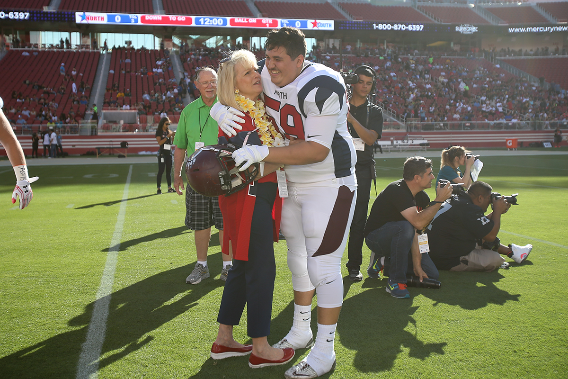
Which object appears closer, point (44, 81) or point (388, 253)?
point (388, 253)

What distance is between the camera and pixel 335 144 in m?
2.77

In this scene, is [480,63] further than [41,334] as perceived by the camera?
Yes

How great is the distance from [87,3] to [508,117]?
122ft

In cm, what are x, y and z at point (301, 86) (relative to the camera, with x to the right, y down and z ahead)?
(11, -61, 260)

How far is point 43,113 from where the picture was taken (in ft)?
86.3

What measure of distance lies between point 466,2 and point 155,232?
55052mm

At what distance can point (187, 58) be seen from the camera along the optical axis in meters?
36.3

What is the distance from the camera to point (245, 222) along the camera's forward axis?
2705mm

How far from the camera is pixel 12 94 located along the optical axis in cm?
2831

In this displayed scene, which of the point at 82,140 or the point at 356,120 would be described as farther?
the point at 82,140

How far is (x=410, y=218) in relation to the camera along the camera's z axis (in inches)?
160

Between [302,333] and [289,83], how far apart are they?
66.3 inches

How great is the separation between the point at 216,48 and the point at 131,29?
26.8 feet

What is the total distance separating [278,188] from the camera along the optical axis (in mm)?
2842

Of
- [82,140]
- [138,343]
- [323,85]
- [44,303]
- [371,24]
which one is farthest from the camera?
[371,24]

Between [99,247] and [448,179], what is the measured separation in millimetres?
4662

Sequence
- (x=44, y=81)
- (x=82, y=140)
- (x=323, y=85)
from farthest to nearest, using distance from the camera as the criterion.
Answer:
(x=44, y=81) > (x=82, y=140) > (x=323, y=85)

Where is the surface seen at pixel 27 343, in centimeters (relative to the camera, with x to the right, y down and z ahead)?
(-180, 108, 308)

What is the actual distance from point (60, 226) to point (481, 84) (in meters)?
38.7

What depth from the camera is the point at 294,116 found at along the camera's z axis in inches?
106

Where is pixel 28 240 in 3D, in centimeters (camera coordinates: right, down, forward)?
(-352, 70, 605)

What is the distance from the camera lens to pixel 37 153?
2341 centimetres
